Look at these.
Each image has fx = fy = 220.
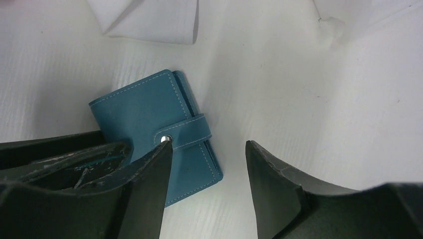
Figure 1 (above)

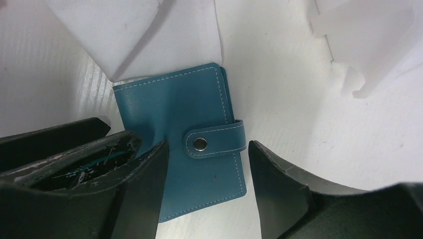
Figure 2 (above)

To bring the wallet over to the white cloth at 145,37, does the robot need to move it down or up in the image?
up
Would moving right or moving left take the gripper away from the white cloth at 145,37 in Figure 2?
right
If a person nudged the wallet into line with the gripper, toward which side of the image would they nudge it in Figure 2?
right
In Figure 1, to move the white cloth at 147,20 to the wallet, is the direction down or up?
down
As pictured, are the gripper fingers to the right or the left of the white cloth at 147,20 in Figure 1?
right
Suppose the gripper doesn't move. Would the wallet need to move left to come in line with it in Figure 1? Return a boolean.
false
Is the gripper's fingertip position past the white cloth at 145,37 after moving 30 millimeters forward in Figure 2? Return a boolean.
false
